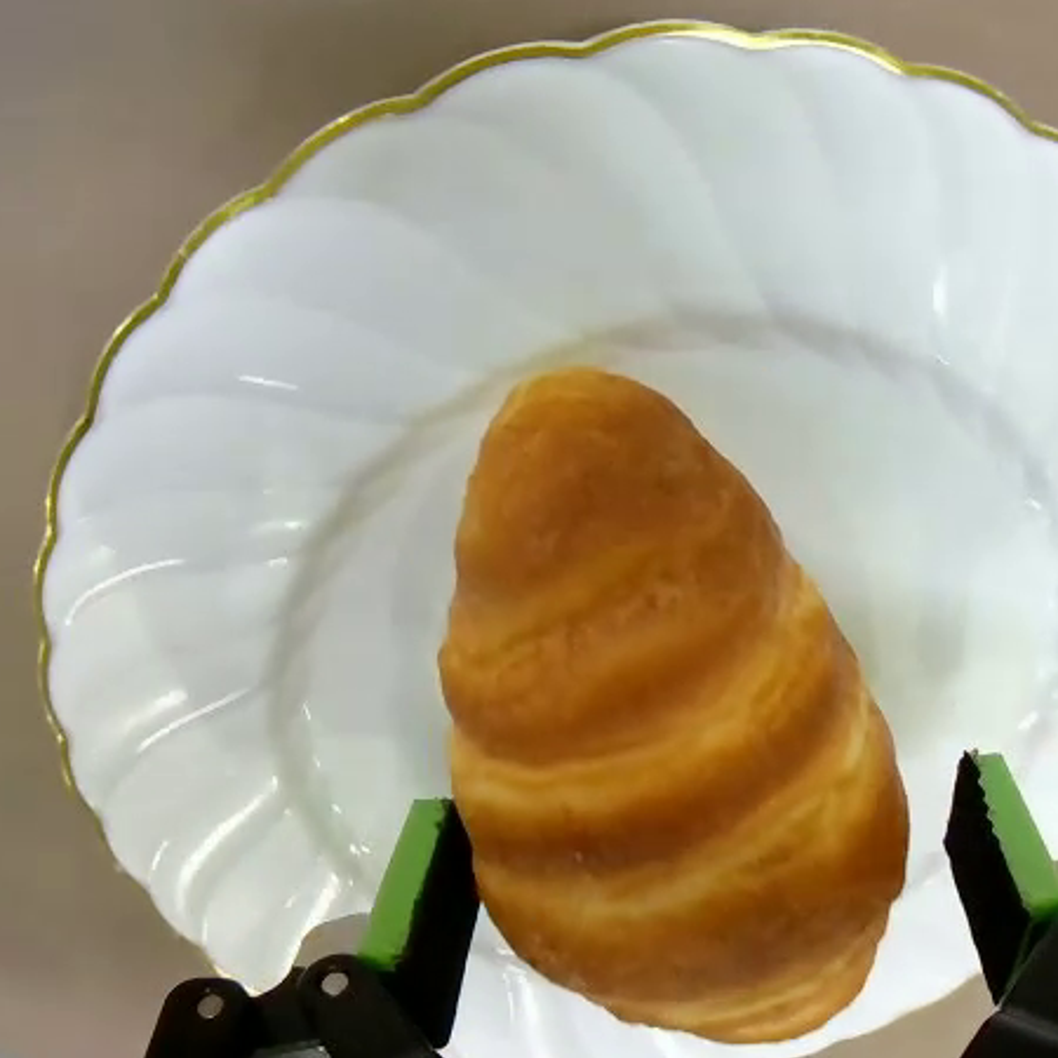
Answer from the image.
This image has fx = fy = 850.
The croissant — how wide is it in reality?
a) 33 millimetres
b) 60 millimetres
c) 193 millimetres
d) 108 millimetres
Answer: b)
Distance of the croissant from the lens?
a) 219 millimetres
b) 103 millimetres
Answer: b)
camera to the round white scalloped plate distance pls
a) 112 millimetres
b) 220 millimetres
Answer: a)
